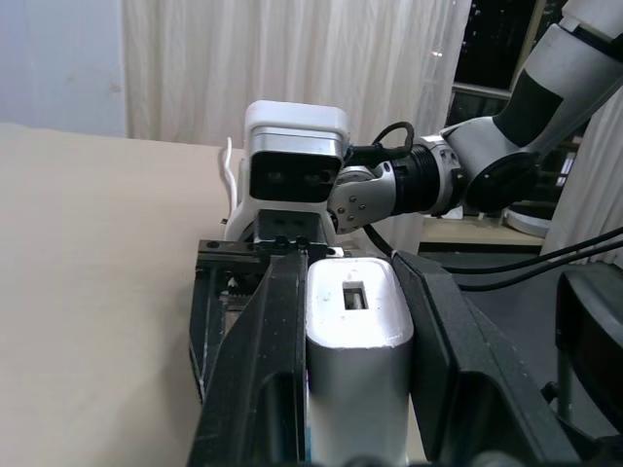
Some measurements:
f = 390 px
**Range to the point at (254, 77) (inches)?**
Somewhere near 52.7 inches.

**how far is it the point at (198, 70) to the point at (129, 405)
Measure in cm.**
Roughly 135.6 centimeters in a straight line.

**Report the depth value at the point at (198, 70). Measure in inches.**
Roughly 51.6 inches from the viewpoint.

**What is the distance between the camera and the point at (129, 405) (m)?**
Around 0.159 meters.

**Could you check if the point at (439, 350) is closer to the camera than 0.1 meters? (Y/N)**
Y

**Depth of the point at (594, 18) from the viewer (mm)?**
Roughly 251 millimeters from the viewpoint.

